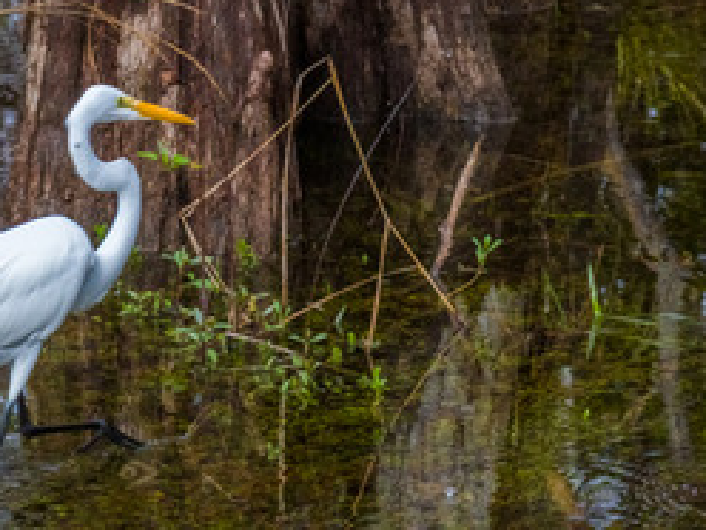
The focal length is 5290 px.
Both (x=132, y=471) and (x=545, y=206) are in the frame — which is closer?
(x=132, y=471)

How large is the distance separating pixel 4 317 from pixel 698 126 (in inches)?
245

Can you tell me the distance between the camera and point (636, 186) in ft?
54.7

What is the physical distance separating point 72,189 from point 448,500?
3484mm

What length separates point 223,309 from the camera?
46.6ft

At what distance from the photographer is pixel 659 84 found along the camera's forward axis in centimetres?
1883

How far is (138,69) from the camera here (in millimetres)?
14915

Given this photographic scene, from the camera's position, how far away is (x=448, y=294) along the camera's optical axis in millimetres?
14498

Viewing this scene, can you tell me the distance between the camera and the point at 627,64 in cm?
1922

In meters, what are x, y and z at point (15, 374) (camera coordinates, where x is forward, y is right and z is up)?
(12.13, -0.77, -0.25)

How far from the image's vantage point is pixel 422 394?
13.1m

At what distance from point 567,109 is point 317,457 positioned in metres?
6.00

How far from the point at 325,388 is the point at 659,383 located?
0.85 metres

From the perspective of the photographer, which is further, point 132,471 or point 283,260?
point 283,260

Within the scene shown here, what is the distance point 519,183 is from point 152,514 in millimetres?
5094

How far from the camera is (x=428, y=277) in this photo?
44.2 ft

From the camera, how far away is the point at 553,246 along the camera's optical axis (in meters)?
15.4

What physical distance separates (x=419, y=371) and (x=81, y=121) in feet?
3.89

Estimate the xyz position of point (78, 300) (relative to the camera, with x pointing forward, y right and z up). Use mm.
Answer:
(12571, -652, -84)

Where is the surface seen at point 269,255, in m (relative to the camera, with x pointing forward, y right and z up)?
(14.88, -0.24, 0.03)
